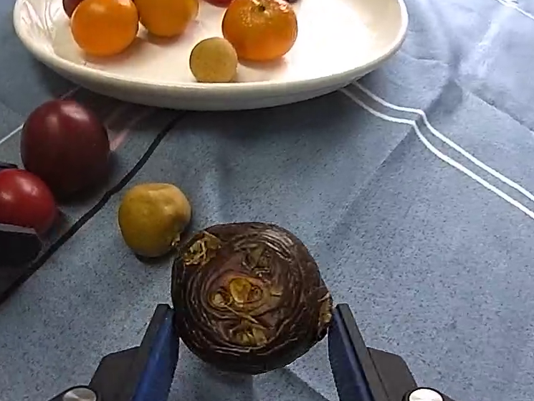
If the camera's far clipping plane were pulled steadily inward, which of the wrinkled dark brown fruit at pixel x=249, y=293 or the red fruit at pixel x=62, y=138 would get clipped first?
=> The red fruit.
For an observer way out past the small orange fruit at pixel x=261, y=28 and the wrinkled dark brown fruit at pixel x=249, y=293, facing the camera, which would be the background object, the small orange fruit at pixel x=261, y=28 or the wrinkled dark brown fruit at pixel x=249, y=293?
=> The wrinkled dark brown fruit.
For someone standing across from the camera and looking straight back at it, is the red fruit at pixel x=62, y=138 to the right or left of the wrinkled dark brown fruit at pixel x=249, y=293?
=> Right.
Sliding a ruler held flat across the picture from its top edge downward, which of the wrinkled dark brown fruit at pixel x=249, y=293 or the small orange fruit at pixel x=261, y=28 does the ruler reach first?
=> The small orange fruit.
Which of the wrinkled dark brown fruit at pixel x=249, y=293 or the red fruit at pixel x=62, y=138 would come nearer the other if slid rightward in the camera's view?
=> The red fruit.
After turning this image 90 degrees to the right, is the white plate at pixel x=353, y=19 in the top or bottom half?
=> Bottom.
